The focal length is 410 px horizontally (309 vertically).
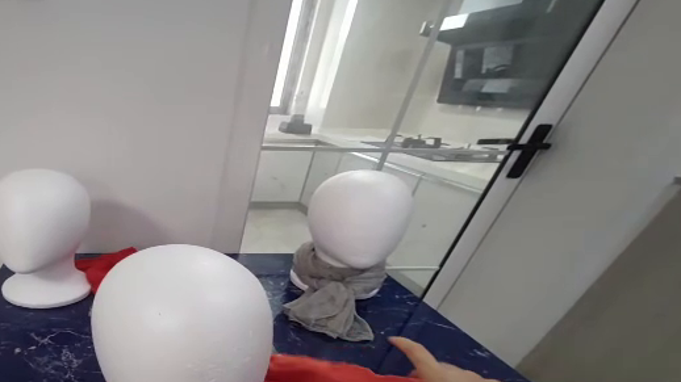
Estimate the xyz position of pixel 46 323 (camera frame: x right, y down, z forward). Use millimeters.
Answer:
(-419, 255, 488)

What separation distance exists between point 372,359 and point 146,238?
0.53 metres

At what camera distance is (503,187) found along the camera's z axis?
4.872ft

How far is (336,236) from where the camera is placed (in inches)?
29.96

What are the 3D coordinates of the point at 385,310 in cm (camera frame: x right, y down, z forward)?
(8.5, 27.7, 78.3)

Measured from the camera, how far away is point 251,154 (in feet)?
2.83

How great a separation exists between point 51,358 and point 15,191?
1.054ft

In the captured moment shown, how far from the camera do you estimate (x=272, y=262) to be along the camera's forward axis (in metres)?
0.89

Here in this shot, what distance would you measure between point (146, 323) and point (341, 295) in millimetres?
494

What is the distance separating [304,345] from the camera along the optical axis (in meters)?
0.61

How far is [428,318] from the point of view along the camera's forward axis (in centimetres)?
79.1

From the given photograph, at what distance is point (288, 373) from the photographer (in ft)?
1.37

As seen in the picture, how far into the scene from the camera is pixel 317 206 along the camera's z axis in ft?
2.59

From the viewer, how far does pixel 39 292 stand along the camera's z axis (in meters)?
0.53

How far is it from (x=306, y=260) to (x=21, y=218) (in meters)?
0.50

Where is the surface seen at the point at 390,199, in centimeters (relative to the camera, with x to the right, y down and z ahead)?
(7.6, 2.3, 78.1)
